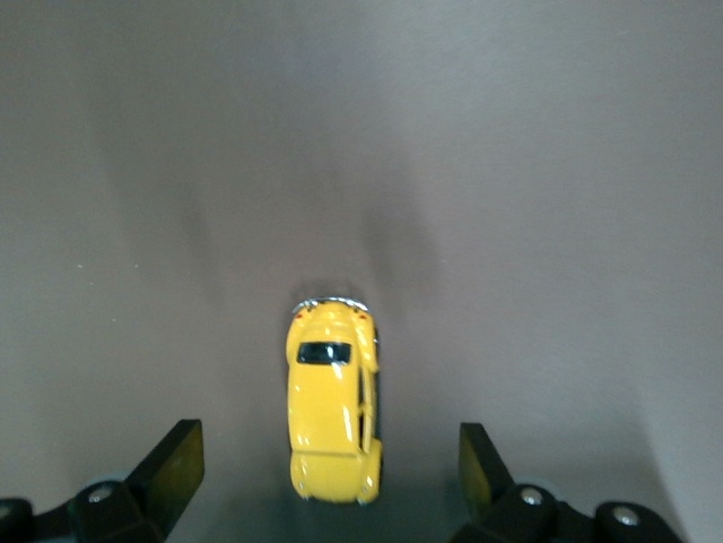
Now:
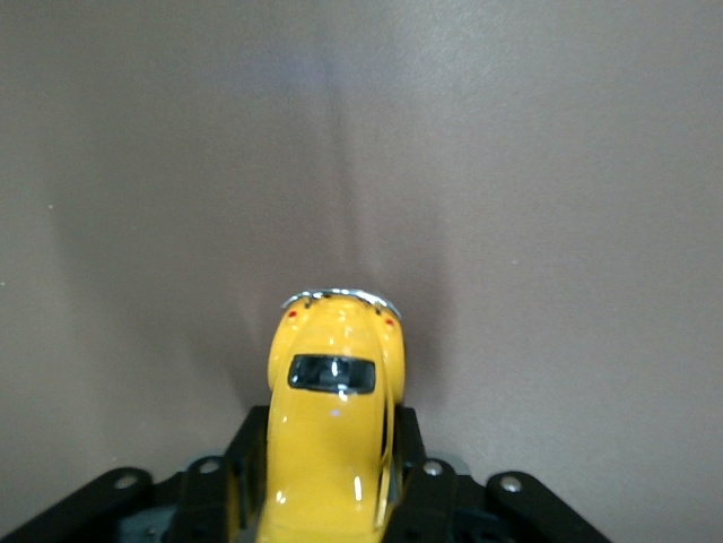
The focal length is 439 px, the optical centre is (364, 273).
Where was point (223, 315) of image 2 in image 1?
[260, 318]
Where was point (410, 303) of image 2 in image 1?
[379, 298]
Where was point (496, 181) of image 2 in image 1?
[425, 209]
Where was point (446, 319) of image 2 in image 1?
[405, 306]
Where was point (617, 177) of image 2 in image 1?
[508, 196]
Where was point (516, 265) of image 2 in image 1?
[447, 264]
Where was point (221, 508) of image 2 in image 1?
on the gripper
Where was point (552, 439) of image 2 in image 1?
[489, 380]
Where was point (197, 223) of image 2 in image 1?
[236, 261]
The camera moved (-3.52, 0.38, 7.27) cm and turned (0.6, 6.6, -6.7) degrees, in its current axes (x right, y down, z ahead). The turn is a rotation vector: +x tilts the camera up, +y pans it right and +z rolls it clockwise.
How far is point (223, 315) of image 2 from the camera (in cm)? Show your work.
Match in image 1: (260, 318)
Lens distortion: small
Corrected for the turn = (260, 318) rotated by (-0.6, -6.6, 6.7) degrees = (200, 308)
Shift in x = 200 − 223 = -23 px
Pixels from centre = 200 − 364 = -164 px
Depth = (focal length × move right − pixels from centre × move ahead) ÷ shift = (439 × (-3.52) − (-164) × 7.27) ÷ (-23) = (-1545.28 − (-1192.28)) ÷ (-23) = -353 ÷ (-23) = 15.3 cm
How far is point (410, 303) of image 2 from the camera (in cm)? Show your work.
Match in image 1: (379, 298)
Lens distortion: small
Corrected for the turn = (379, 298) rotated by (-0.6, -6.6, 6.7) degrees = (325, 301)
Shift in x = 325 − 410 = -85 px
Pixels from centre = 325 − 364 = -39 px
Depth = (focal length × move right − pixels from centre × move ahead) ÷ shift = (439 × (-3.52) − (-39) × 7.27) ÷ (-85) = (-1545.28 − (-283.53)) ÷ (-85) = -1261.75 ÷ (-85) = 14.8 cm
